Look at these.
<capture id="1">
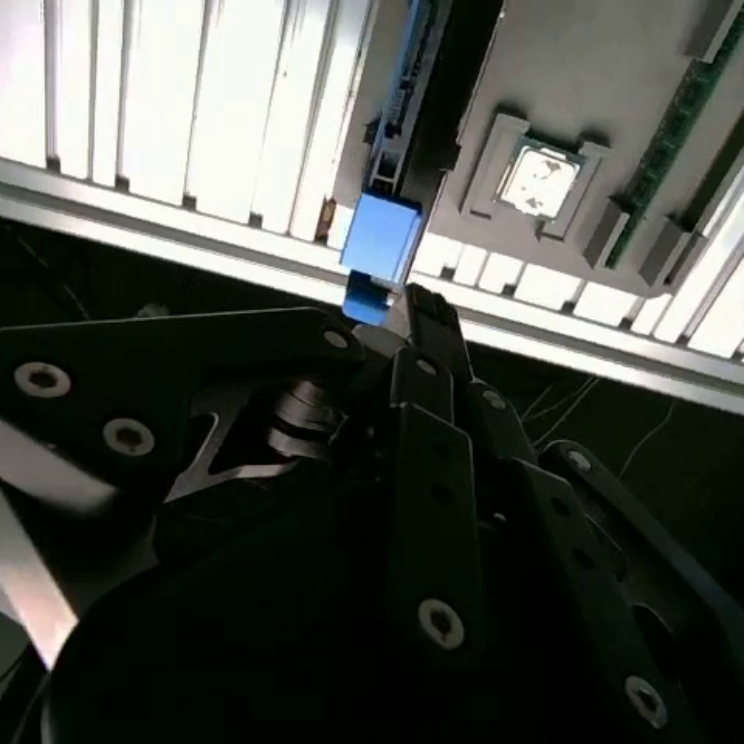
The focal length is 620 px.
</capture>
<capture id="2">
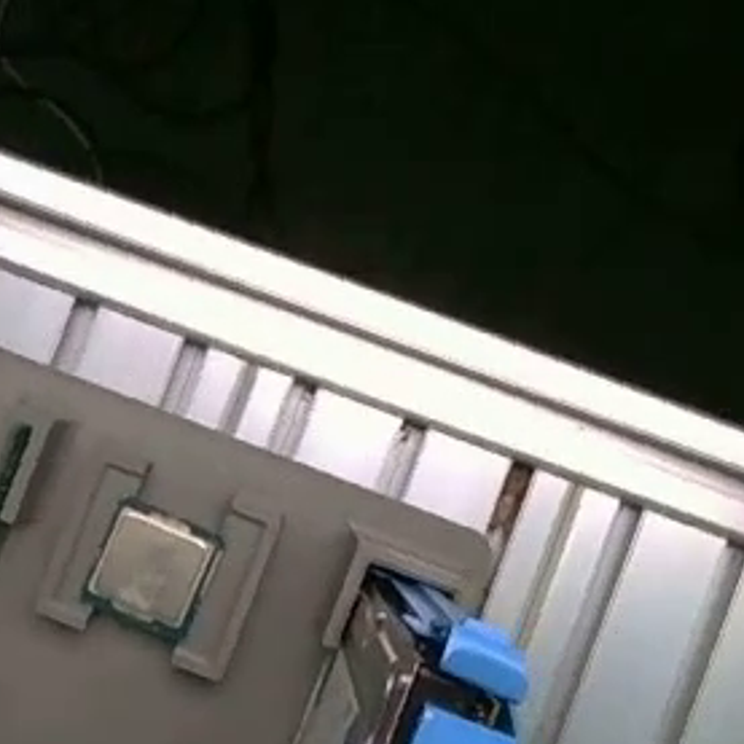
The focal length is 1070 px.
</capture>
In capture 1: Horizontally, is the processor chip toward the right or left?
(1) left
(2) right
2
